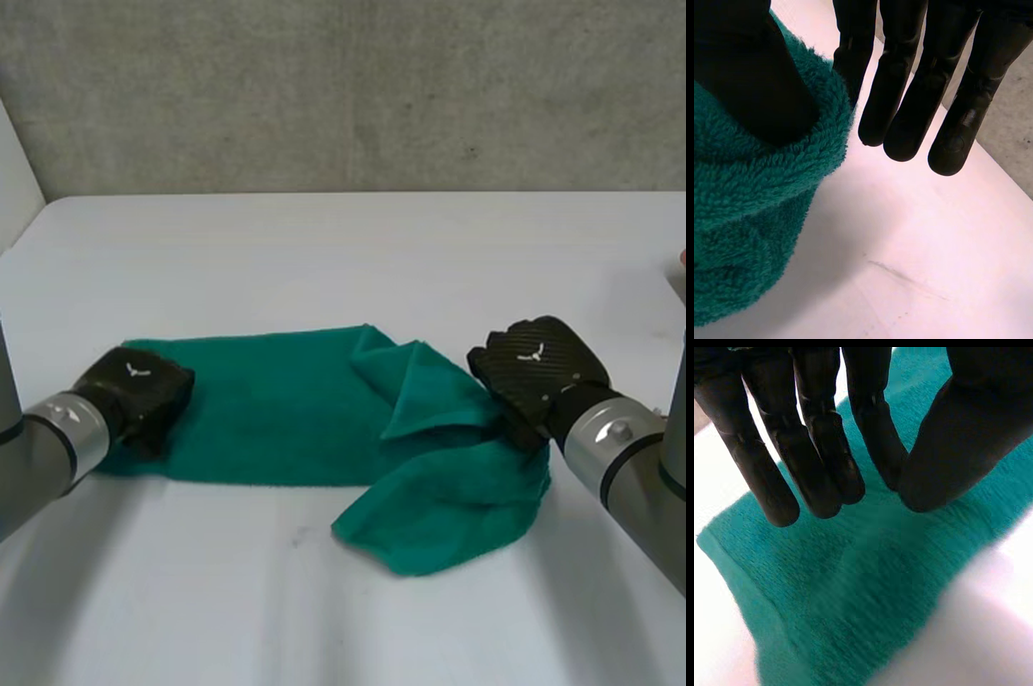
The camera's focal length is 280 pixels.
Query: Depth estimate for the spot at (728, 528), please.
(a) 10.9cm
(b) 2.5cm
(c) 5.3cm
(d) 22.7cm
Result: (d) 22.7cm
Query: How far does the spot at (720, 474) sit from the spot at (734, 538)?
(a) 14.7cm
(b) 1.4cm
(c) 3.1cm
(d) 6.7cm
Result: (a) 14.7cm
Query: please estimate depth for the spot at (710, 463)
(a) 16.8cm
(b) 37.0cm
(c) 81.4cm
Result: (b) 37.0cm
Query: Say the depth of the spot at (737, 522).
(a) 22.8cm
(b) 11.9cm
Result: (a) 22.8cm
